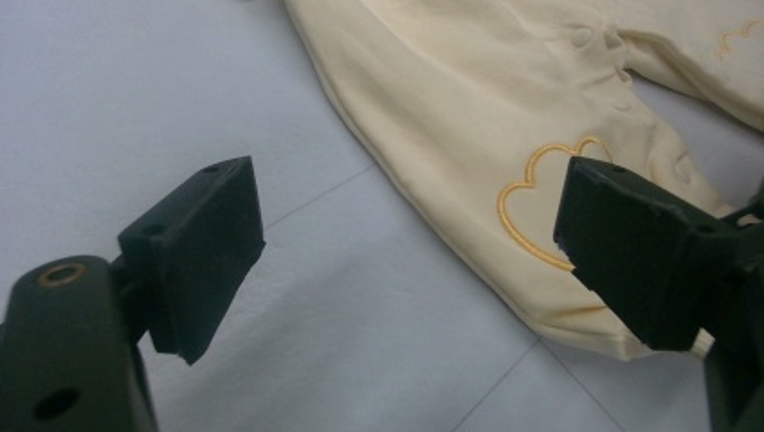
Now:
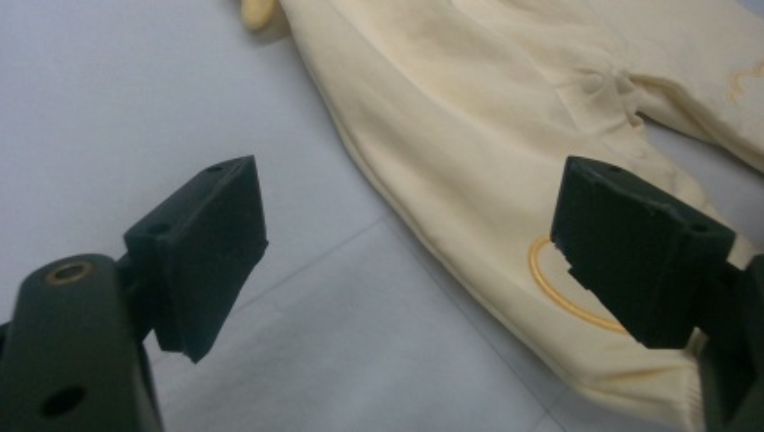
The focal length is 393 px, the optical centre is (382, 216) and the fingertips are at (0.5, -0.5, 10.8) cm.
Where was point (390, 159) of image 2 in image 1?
[370, 107]
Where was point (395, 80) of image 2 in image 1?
[381, 31]
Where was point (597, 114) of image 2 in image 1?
[584, 65]
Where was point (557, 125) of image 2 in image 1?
[538, 78]
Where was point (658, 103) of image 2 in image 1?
[646, 58]
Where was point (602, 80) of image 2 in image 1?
[591, 34]
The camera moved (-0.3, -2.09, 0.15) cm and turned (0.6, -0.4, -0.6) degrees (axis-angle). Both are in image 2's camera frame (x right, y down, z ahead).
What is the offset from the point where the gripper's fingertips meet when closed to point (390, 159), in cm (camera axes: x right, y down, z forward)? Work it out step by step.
Same point in image 1: (370, 107)
Lens distortion: small
Corrected for the turn = (370, 107) rotated by (-0.6, 0.4, 0.6) degrees = (374, 111)
Parallax in y = 111 − 159 = -48 px
Pixels from centre = 111 − 216 = -105 px
Depth = (focal length × move down − pixels from centre × move ahead) / parallax = (393 × (-2.09) − (-105) × 0.15) / (-48) = (-821.37 − (-15.75)) / (-48) = -805.62 / (-48) = 16.8 cm
Right of the camera = (x − centre x) × depth / focal length = (390 − 382) × 16.8 / 393 = 0.3 cm
Down from the camera = (y − centre y) × depth / focal length = (159 − 216) × 16.8 / 393 = -2.4 cm
Offset = (right, down, depth) − fingertips = (0.3, -2.4, 16.8) − (0.5, -0.5, 10.8) = (-0.2, -1.9, 6.0) cm
Between the fingers? no
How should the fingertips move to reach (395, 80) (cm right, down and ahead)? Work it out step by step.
Same point in image 1: (381, 31)
Lens distortion: small
Corrected for the turn = (381, 31) rotated by (-0.6, 0.4, 0.6) degrees = (386, 36)
Parallax in y = 36 − 80 = -44 px
Pixels from centre = 36 − 216 = -180 px
Depth = (focal length × move down − pixels from centre × move ahead) / parallax = (393 × (-2.09) − (-180) × 0.15) / (-44) = (-821.37 − (-27)) / (-44) = -794.37 / (-44) = 18.1 cm
Right of the camera = (x − centre x) × depth / focal length = (395 − 382) × 18.1 / 393 = 0.6 cm
Down from the camera = (y − centre y) × depth / focal length = (80 − 216) × 18.1 / 393 = -6.3 cm
Offset = (right, down, depth) − fingertips = (0.6, -6.3, 18.1) − (0.5, -0.5, 10.8) = (0.1, -5.8, 7.3) cm
Between the fingers? no
